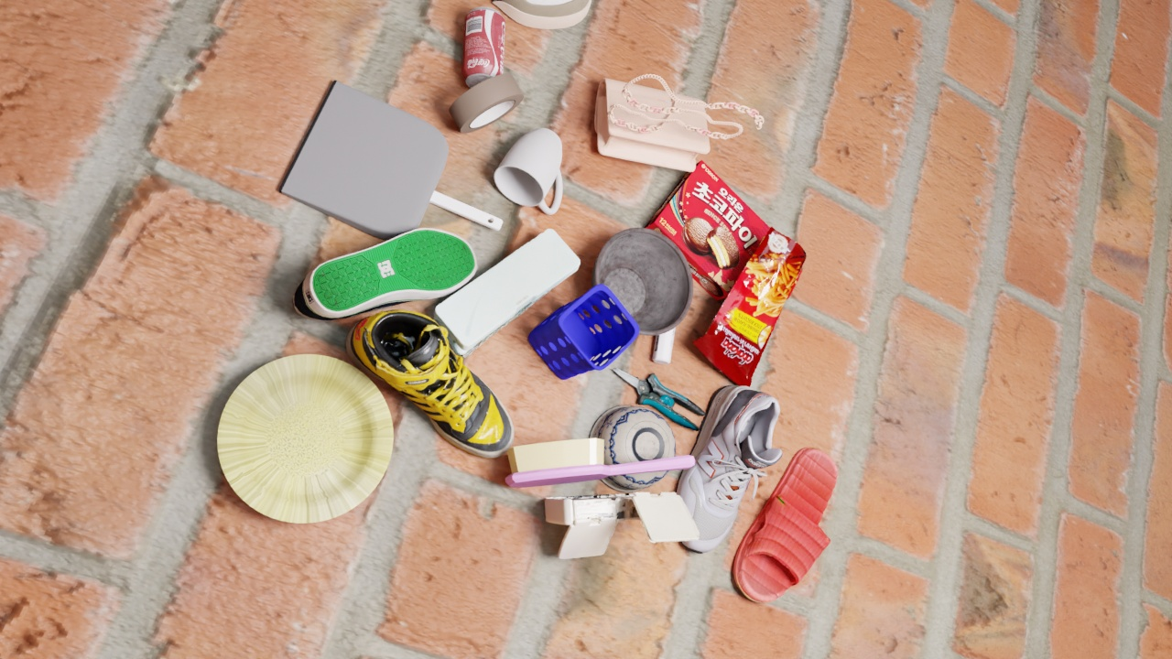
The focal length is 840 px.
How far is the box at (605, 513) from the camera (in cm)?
99.6
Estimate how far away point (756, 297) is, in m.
1.16
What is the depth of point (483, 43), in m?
1.08
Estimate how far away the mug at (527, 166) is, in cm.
111.1
